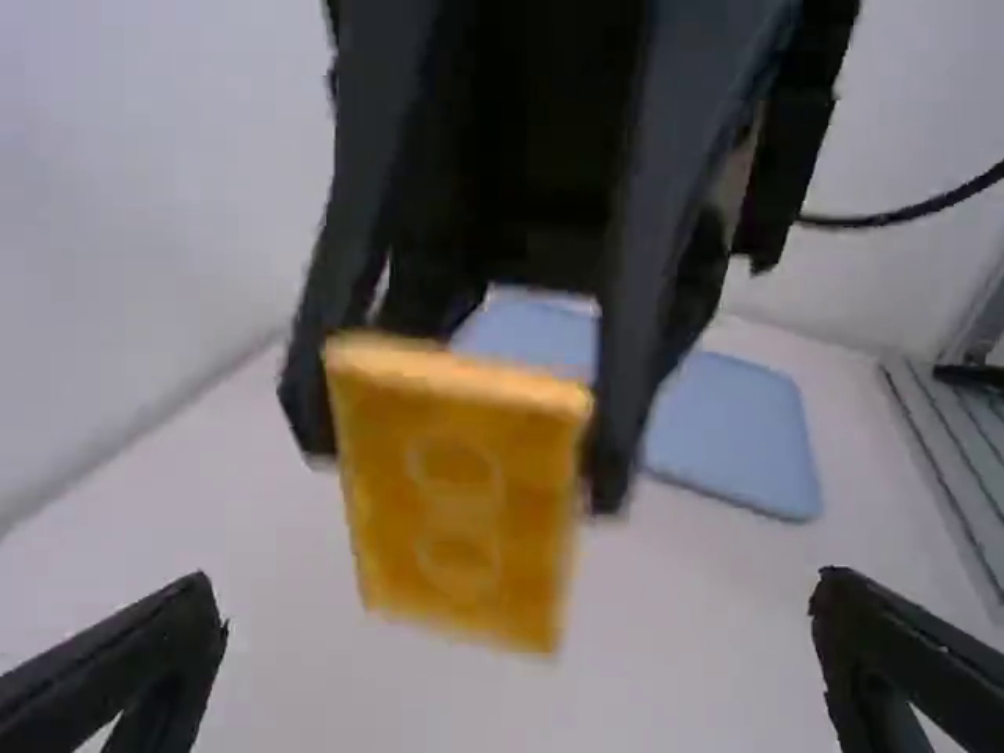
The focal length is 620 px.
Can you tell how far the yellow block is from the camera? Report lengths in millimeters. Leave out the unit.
77
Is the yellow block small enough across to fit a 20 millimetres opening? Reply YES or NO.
NO
